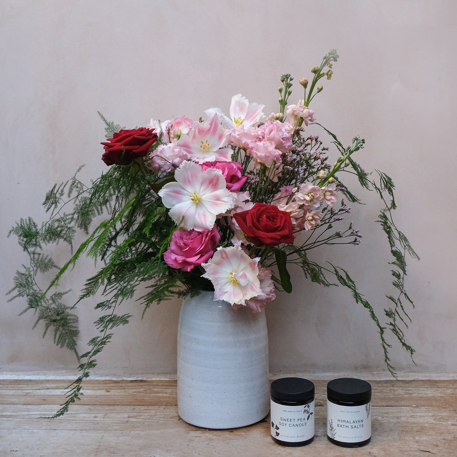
### From the camera, how far is the flower bouquet at <207, 217>?
~98.5 cm

### Check whether the speckled stoneware vase at <221, 364> lies at a greater depth than point <441, 36>. Yes or no?
No

### At what distance from the camera does the black jar lid at <292, 389> appear?
~98.9 cm

### For this image, determine the depth of point <127, 156>.
~98.7 cm

### Determine whether point <175, 73> is positioned farther from the camera than point <242, 365>. Yes or no?
Yes

